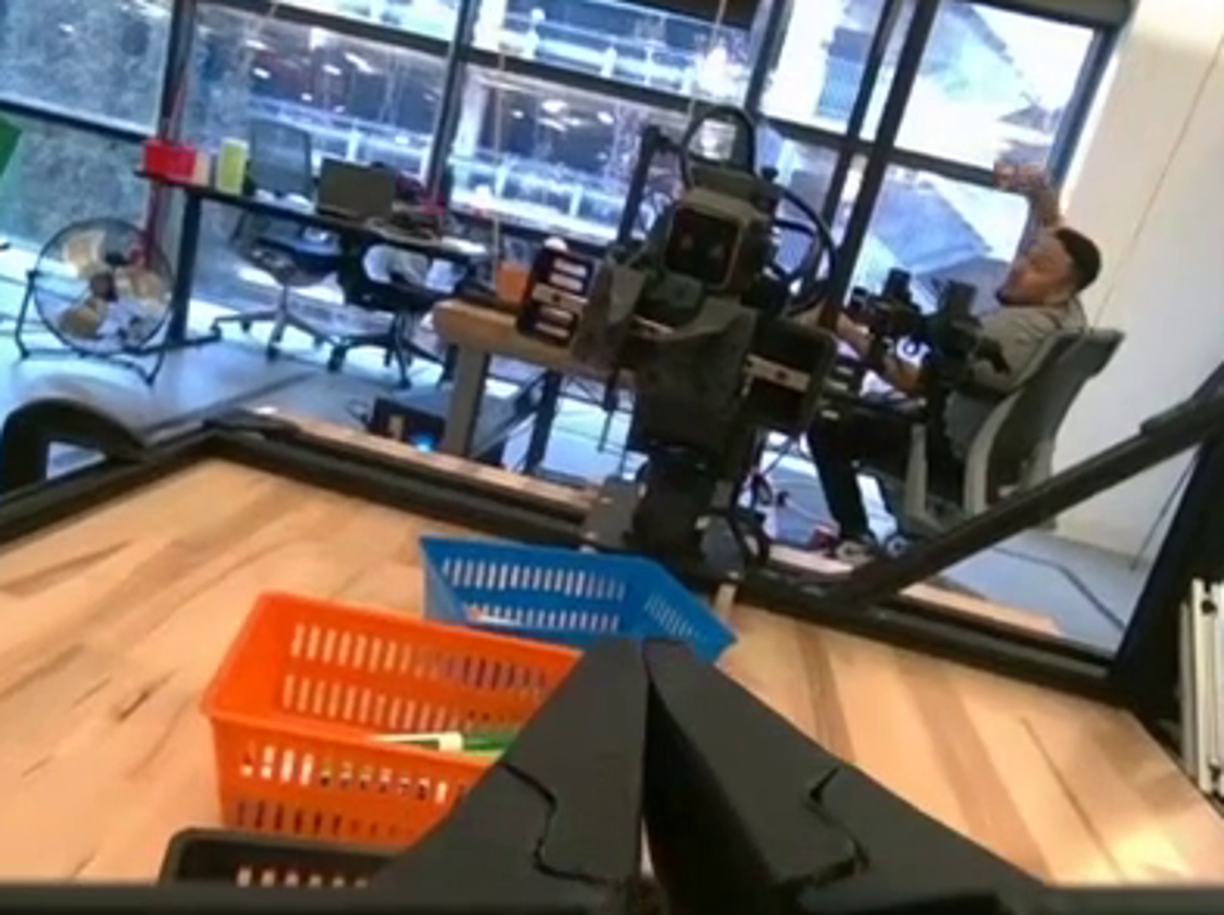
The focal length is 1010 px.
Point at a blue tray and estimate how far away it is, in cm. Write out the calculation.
Position in the image: (555, 595)
Edge pixels: (423, 581), (711, 613)
Span in the image = sqrt((711 - 423)**2 + (613 - 581)**2) = 290 px
Real span ~ 16.1 cm
Depth = focal length * real span / span in the image = 1010 * 16.1 / 290 = 56.1 cm
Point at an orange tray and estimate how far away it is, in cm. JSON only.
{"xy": [341, 673], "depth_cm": 46.0}
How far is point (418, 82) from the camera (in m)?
3.89
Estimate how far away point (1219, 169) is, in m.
3.46
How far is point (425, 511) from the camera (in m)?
0.79
